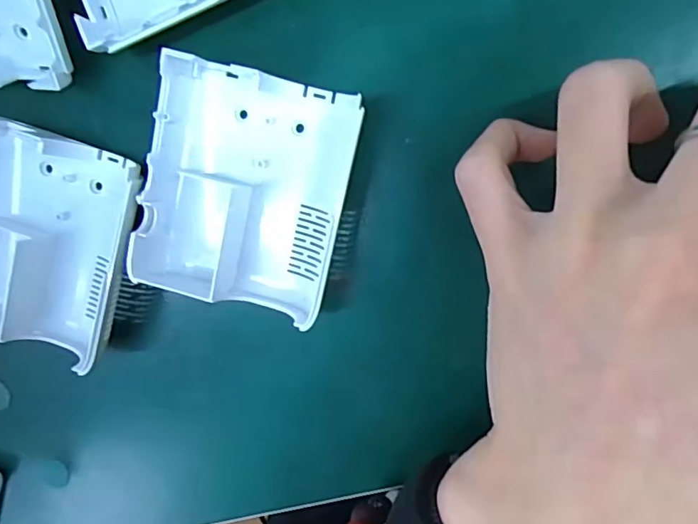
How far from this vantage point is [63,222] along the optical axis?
0.669ft

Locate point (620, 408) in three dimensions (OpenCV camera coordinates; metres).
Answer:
(0.060, 0.032, 0.115)

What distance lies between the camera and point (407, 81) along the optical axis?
0.603 ft

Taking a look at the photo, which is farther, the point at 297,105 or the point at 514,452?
the point at 297,105

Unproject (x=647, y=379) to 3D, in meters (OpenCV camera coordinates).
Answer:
(0.064, 0.025, 0.112)

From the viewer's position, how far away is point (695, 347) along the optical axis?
10.7cm

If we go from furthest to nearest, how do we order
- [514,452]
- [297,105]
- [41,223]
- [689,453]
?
1. [41,223]
2. [297,105]
3. [514,452]
4. [689,453]

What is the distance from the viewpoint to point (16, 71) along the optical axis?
0.196 m

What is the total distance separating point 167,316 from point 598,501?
0.531 ft

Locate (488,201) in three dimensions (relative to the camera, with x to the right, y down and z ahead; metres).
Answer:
(0.040, -0.017, 0.148)

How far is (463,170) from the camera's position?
15.3 centimetres

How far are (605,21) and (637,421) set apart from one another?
0.407 feet

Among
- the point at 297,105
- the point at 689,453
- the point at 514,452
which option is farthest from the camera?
the point at 297,105

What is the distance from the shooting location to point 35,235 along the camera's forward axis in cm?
20.0

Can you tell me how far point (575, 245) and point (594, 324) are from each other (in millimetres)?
20

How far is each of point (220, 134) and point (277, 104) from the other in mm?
24

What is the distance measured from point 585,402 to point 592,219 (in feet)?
0.142

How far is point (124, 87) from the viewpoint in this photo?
20.4 cm

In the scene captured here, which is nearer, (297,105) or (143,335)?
(297,105)

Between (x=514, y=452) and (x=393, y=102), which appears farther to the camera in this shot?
(x=393, y=102)

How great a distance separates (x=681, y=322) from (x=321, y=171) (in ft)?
0.378

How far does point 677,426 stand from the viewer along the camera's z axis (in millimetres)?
108

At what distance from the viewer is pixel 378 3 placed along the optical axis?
0.581 ft
